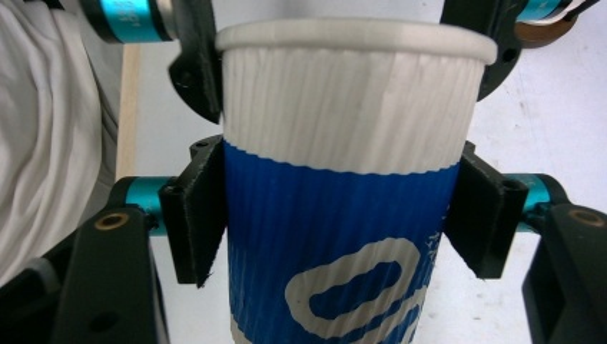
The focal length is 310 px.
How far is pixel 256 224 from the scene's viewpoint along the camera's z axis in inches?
2.63

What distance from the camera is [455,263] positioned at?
0.704 feet

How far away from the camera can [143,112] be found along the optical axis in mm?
208

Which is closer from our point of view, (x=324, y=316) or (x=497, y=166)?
(x=324, y=316)

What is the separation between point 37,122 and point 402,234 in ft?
0.981

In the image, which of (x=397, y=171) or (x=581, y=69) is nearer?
(x=397, y=171)

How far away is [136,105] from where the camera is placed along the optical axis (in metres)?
0.209

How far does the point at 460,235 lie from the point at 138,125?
0.659 feet

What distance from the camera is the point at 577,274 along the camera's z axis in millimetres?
52

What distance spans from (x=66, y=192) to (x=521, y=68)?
1.276ft

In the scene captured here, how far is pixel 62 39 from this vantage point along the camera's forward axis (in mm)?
286

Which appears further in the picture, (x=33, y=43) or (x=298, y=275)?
(x=33, y=43)

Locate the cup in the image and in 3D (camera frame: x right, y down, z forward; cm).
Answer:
[337, 237], at (0.7, 1.3, 6.0)

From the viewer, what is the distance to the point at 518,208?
7.2cm

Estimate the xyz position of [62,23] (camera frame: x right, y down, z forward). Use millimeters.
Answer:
(-232, -143, 297)

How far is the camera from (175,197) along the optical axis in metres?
0.070

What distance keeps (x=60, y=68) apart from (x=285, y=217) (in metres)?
0.307

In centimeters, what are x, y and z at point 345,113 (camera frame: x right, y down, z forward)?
(0.7, -1.0, 5.4)
